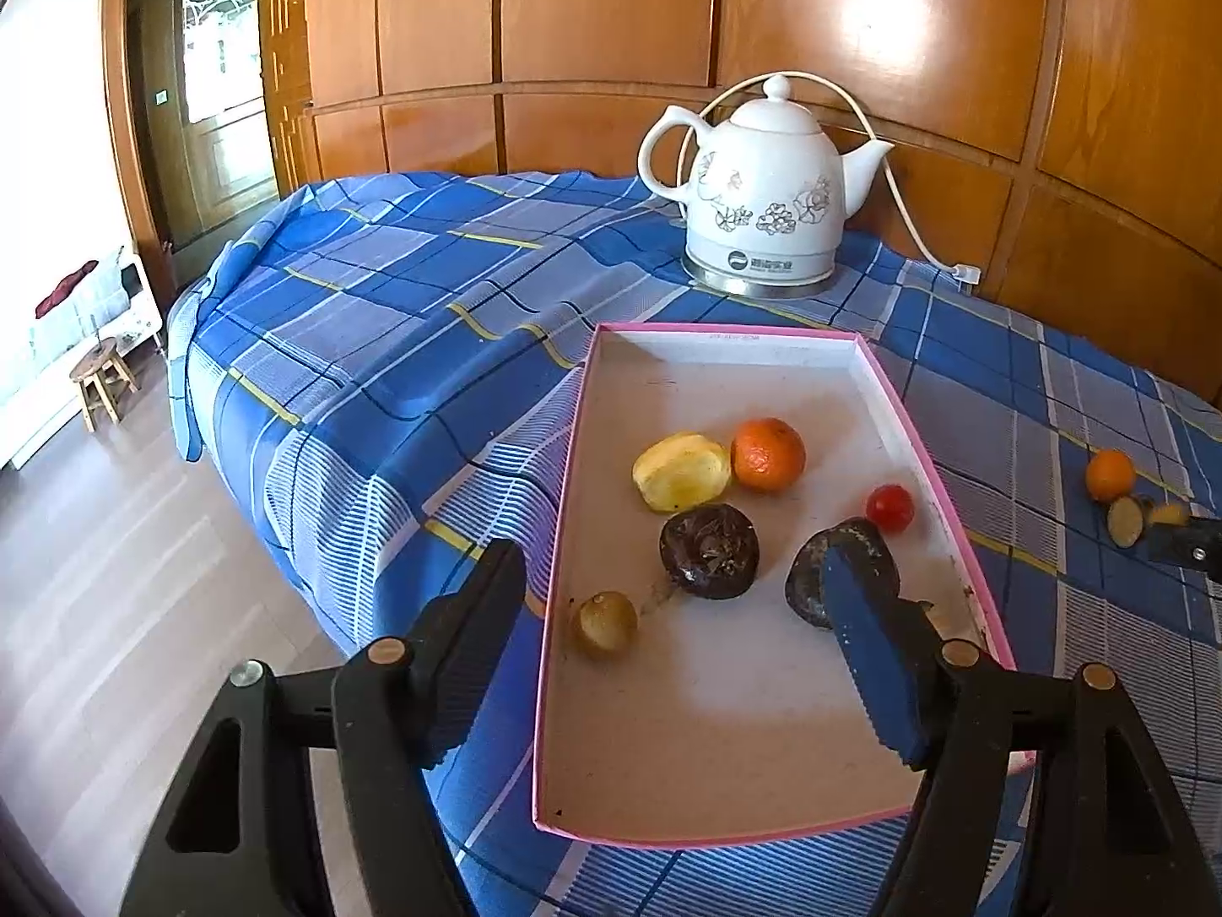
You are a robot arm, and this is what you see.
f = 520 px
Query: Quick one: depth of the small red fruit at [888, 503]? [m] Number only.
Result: 0.243
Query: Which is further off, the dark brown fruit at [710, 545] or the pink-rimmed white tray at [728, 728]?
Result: dark brown fruit
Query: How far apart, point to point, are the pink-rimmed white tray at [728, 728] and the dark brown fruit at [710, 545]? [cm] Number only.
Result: 7.9
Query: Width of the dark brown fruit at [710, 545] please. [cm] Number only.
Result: 4.3
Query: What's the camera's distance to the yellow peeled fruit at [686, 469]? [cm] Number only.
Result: 25.7
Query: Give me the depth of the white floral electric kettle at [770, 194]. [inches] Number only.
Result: 15.7
